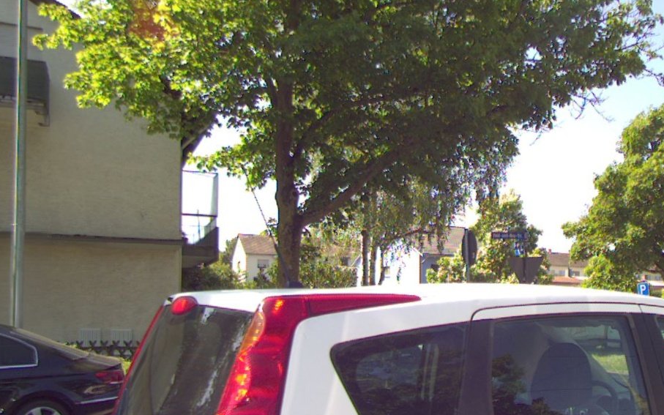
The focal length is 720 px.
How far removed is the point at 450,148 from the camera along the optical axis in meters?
13.4

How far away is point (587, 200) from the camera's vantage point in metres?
27.3

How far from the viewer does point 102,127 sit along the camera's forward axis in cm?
1864

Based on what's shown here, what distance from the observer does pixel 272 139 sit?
44.2 ft

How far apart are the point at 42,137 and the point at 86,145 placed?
0.96 metres

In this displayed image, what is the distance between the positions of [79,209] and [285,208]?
7235 mm

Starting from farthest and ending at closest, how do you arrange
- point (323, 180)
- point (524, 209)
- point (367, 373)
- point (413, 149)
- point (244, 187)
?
point (524, 209) → point (244, 187) → point (323, 180) → point (413, 149) → point (367, 373)

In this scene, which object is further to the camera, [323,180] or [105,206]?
[105,206]

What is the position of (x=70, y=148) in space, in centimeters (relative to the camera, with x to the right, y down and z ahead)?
(-629, -130, 1835)

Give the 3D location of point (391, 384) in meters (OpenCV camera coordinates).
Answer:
(0.27, 0.77, 3.19)

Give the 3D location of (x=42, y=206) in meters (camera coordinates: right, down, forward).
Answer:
(-6.88, 0.05, 17.94)

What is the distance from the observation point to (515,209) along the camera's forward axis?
1803 inches

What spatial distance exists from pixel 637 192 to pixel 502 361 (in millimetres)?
26151

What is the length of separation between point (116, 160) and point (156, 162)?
3.09 ft

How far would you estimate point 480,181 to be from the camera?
918 inches

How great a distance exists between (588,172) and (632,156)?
224 cm

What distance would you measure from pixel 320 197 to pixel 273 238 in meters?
1.14

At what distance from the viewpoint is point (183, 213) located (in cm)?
1995

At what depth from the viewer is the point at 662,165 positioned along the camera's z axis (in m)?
25.7

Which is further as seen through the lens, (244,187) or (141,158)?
(141,158)

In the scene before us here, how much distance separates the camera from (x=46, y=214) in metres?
18.0

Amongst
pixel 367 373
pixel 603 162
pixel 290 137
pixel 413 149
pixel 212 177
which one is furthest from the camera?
pixel 603 162

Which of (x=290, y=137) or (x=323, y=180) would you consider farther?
(x=323, y=180)
